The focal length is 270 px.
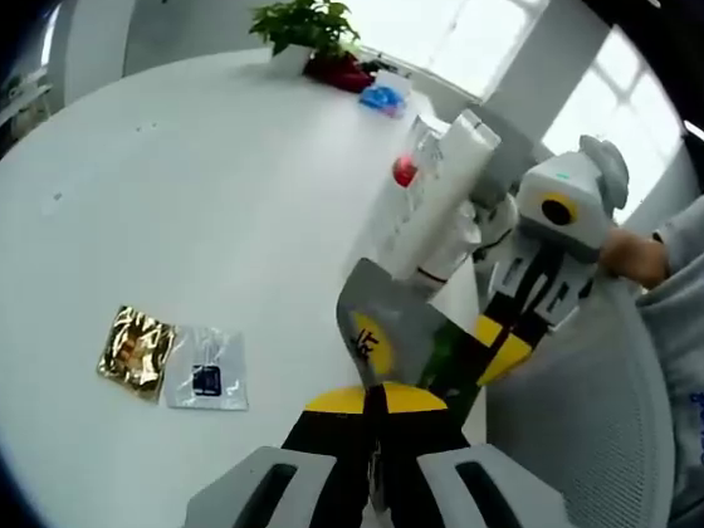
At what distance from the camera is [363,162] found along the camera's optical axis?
0.444 metres

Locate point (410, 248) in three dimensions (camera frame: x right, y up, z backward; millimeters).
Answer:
(33, 9, -149)

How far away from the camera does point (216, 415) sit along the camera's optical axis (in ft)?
0.481

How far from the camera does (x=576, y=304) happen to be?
13.5cm

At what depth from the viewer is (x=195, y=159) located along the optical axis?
1.022 feet

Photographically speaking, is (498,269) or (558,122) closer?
(498,269)

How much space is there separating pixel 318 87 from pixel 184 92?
441mm

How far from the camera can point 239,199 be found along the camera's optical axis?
0.945 ft

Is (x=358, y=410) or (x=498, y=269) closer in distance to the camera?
(x=358, y=410)

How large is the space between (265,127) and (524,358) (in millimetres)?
508

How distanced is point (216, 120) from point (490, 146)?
1.615ft

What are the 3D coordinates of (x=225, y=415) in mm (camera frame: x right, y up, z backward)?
(-90, -104, -149)

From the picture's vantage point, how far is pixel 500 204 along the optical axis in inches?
48.79

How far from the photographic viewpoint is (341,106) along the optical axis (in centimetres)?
64.8

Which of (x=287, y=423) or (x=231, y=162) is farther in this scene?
(x=231, y=162)

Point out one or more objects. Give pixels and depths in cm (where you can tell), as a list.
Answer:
- large white table [152, 213]: 23.2 cm
- gold foil packet [136, 350]
- potted green plant [307, 24]
- flat grey sachet [381, 326]
- dark label [206, 368]: 16.5 cm

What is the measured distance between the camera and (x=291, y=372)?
18.6 centimetres

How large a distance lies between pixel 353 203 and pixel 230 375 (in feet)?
0.858
